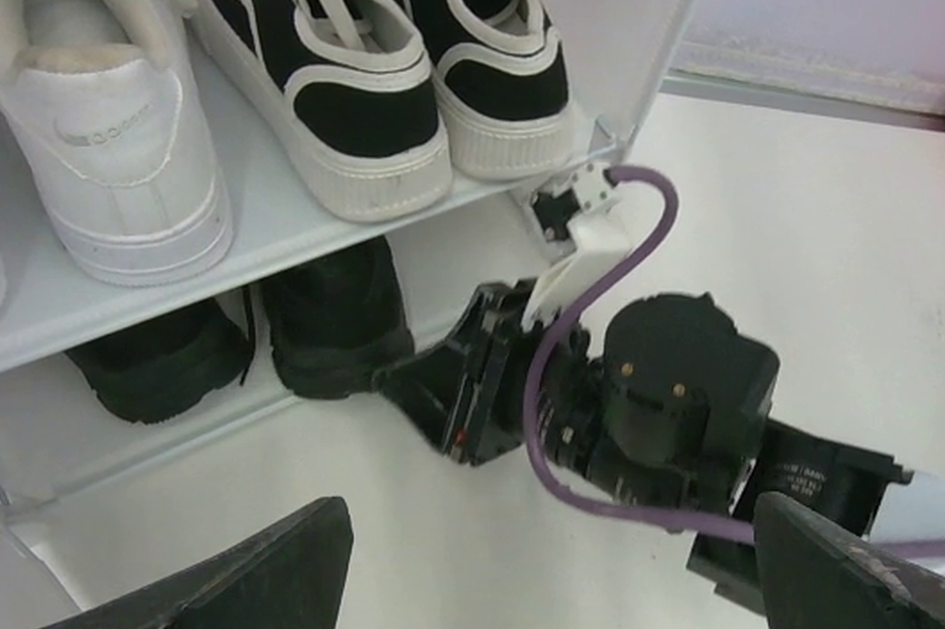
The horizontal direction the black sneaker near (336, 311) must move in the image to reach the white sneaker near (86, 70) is left.
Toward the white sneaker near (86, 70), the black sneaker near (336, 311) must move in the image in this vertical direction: up.
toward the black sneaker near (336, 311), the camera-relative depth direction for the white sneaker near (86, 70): farther
